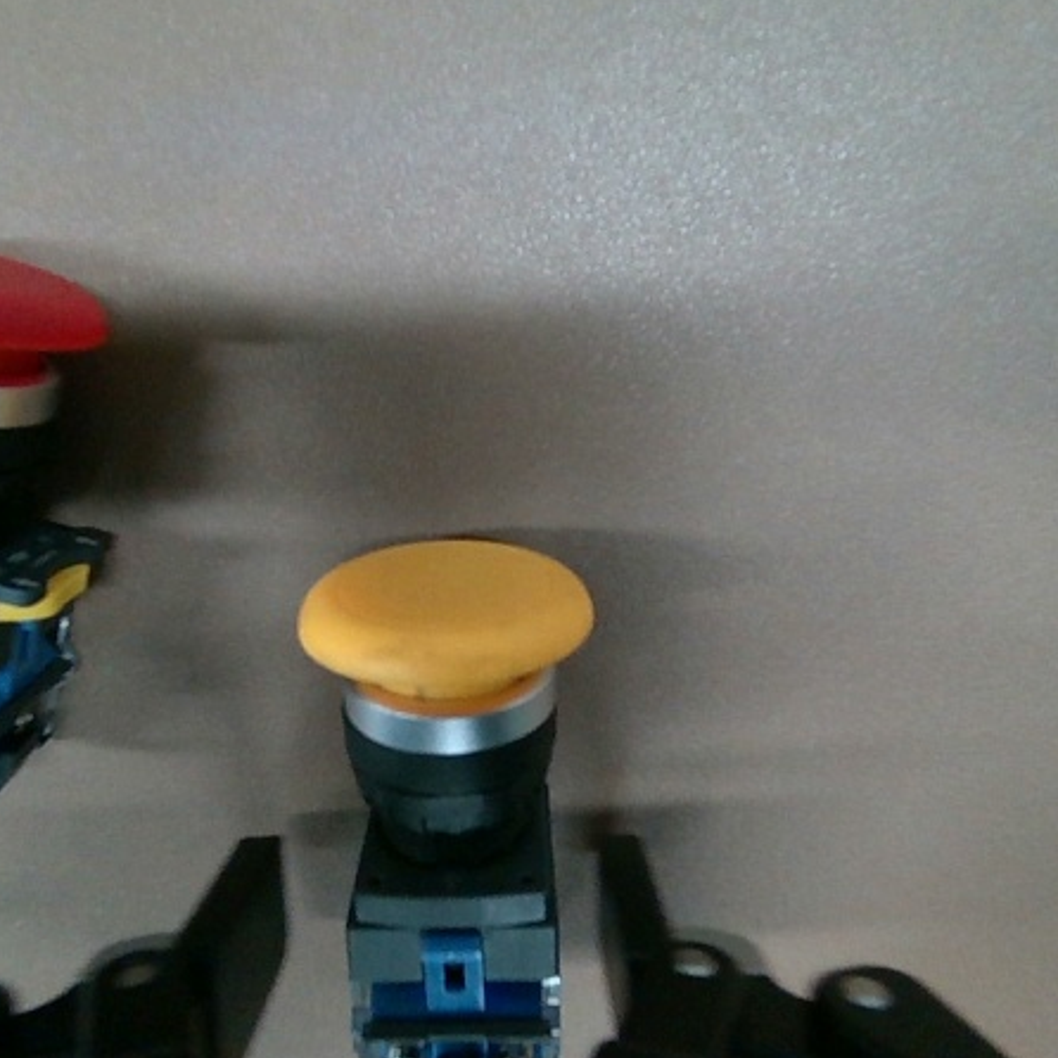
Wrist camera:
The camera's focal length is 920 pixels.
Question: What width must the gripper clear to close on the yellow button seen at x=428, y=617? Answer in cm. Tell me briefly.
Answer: The width across the yellow button seen at x=428, y=617 works out to 3.9 cm.

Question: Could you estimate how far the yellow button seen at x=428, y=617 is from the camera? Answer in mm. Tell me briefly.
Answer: The yellow button seen at x=428, y=617 appears at a camera distance of 119 mm.

